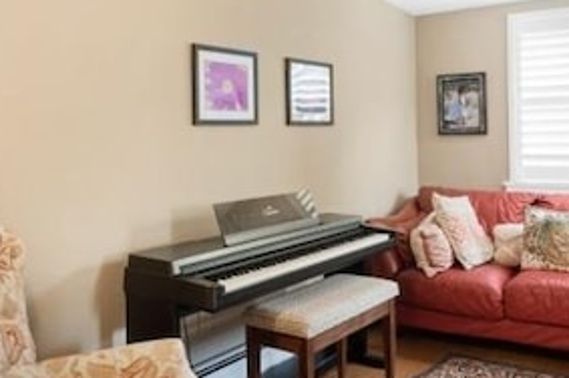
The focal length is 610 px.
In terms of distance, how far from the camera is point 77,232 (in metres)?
2.45

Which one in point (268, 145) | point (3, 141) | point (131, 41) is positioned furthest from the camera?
point (268, 145)

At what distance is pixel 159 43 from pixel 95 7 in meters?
0.34

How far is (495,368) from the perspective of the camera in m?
3.29

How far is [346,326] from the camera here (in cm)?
278

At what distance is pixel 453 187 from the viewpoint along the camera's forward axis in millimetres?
4581

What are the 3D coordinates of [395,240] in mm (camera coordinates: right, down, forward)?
(639, 286, 3492)

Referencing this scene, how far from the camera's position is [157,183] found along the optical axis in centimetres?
275

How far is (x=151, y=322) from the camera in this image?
2509 millimetres

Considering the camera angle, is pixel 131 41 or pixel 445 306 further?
pixel 445 306

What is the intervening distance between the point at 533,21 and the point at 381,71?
116 cm

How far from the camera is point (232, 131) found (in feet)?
10.2

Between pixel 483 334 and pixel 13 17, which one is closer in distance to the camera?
pixel 13 17

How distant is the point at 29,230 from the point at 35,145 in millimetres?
308

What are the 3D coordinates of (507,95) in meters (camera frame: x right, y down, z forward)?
(1.65, -0.69, 4.37)

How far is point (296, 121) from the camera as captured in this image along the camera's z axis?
3.49 m

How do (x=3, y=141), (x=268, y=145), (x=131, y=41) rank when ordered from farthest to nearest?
1. (x=268, y=145)
2. (x=131, y=41)
3. (x=3, y=141)

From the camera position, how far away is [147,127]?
2694 mm

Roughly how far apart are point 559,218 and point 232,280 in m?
2.20

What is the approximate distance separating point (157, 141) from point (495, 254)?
7.42 feet

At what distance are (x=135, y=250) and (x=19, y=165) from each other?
619 mm

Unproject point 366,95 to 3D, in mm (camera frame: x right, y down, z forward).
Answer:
(574, -650, 4141)

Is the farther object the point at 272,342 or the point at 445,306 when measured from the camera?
the point at 445,306
